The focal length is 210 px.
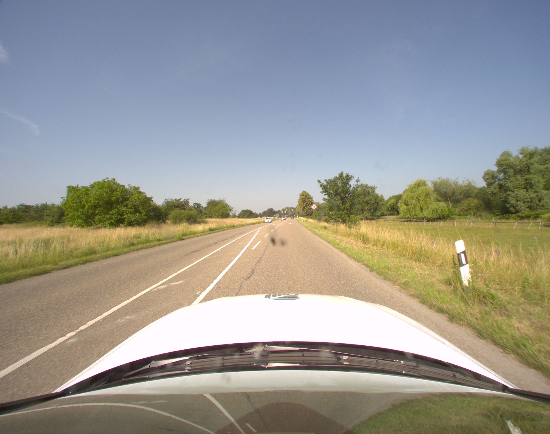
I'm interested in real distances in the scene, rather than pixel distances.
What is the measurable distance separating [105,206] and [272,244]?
2726 cm

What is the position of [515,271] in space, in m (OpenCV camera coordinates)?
(5.35, 1.20, 4.51)

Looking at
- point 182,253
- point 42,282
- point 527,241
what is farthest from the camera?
point 527,241

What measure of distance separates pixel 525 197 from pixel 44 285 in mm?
83077

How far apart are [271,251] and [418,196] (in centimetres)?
7089

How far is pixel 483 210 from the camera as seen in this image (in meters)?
63.8

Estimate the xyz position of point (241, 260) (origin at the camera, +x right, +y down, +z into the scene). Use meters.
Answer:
(-1.21, 1.54, 7.53)

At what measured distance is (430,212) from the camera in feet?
201

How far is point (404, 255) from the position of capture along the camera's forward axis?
25.6 ft

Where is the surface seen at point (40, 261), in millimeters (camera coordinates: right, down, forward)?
(-8833, 1647, 8018)

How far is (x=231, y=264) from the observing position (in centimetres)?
677

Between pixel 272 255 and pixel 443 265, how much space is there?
5.51 metres

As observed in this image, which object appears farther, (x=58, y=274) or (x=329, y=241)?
(x=329, y=241)

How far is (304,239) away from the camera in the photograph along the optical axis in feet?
44.5

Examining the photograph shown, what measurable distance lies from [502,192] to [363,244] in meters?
75.2

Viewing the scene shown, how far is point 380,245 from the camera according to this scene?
989 cm

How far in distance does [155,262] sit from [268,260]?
4.17 meters

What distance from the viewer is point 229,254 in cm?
879

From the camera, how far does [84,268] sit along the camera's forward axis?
6732 mm

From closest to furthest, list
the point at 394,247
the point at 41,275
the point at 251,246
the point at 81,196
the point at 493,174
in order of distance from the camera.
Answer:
the point at 41,275, the point at 394,247, the point at 251,246, the point at 81,196, the point at 493,174

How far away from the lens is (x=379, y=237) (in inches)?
422

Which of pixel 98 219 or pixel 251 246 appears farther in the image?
pixel 98 219

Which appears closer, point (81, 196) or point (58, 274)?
point (58, 274)
